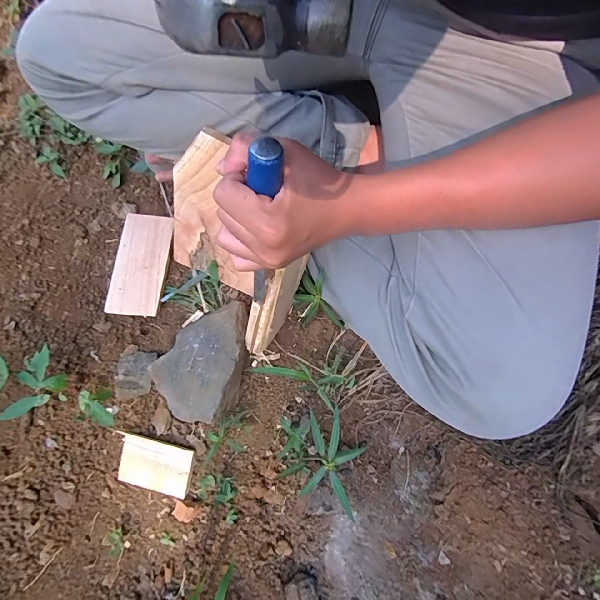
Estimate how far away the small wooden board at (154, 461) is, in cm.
50.1
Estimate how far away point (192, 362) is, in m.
0.459
